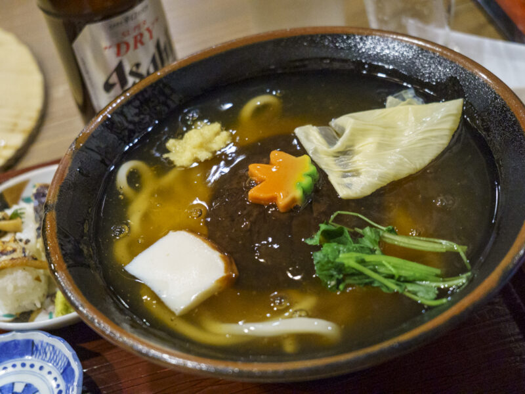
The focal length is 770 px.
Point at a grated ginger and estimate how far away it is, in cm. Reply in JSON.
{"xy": [197, 144], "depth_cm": 38.6}
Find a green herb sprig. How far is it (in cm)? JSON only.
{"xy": [380, 266], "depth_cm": 31.3}
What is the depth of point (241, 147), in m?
0.389
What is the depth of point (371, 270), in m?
0.313
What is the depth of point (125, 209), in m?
0.369
